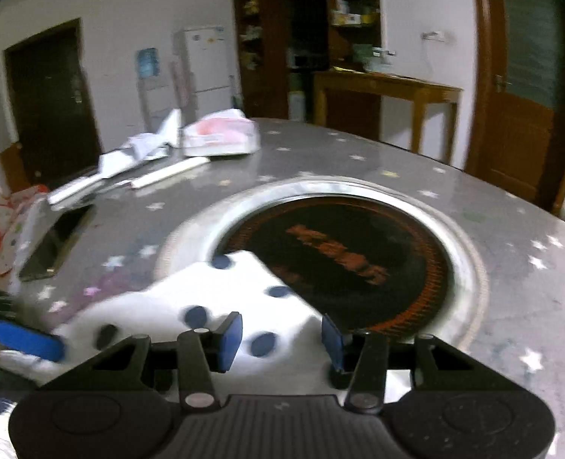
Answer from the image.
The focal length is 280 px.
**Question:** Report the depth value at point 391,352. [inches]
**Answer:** roughly 3.2 in

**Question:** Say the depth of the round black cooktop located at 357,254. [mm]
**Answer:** roughly 256 mm

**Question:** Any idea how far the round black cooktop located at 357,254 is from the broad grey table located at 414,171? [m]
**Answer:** roughly 0.246 m

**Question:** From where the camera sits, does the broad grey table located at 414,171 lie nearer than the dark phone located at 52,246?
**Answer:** no

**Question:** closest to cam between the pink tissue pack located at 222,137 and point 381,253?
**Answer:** point 381,253

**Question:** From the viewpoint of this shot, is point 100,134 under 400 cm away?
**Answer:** yes

